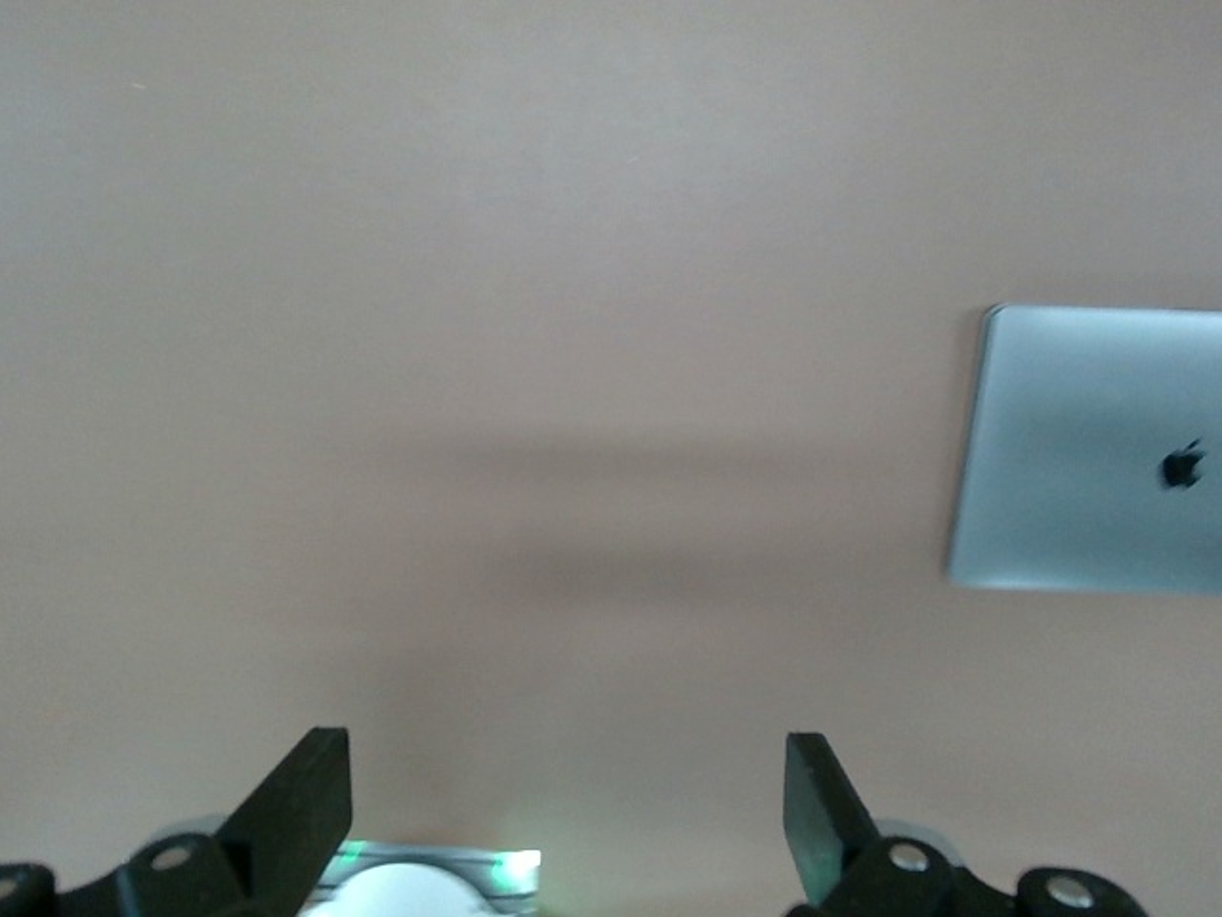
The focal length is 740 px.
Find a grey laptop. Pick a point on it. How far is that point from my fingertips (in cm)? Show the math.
Where the fingertips would meet: pixel (570, 746), depth ~ 16.4 cm
Grey laptop: pixel (1093, 467), depth ~ 53.5 cm
Forward = object depth - fingertip depth = 53.5 - 16.4 = 37.1 cm
Right of the fingertips ~ 35.7 cm
Down from the fingertips ~ -6.2 cm
Straight-line distance = sqrt(forward**2 + right**2 + down**2) = sqrt(37.1**2 + 35.7**2 + (-6.2)**2) = 51.9 cm
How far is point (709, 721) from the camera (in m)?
0.60
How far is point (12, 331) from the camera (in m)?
0.53
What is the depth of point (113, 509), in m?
0.56
